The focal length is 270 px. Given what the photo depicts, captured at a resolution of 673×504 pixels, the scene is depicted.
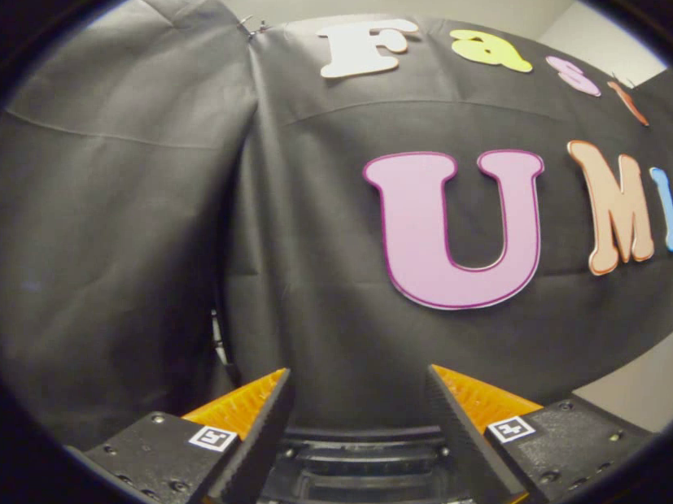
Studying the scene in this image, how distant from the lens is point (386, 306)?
0.454m

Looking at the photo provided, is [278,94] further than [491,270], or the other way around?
[278,94]

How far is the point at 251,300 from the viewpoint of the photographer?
459 millimetres

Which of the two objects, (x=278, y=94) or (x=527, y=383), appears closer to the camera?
(x=527, y=383)

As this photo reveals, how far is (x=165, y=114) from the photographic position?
0.297 m

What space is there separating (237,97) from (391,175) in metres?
0.378

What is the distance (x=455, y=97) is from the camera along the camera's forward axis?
1.441 feet

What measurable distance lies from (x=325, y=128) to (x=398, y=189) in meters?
0.209

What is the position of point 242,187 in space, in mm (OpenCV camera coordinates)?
(-172, -135, 455)

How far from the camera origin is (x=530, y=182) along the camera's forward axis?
394 millimetres

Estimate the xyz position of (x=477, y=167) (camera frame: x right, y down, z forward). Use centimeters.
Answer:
(25.8, -18.6, 42.5)

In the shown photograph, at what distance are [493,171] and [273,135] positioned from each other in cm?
44.6

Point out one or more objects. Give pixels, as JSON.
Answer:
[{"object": "light wall", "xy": [599, 37]}]

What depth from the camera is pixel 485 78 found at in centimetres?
43.0

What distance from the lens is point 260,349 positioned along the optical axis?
45.1 cm

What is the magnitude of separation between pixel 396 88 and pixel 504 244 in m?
0.435

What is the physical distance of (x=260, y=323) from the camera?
0.455m
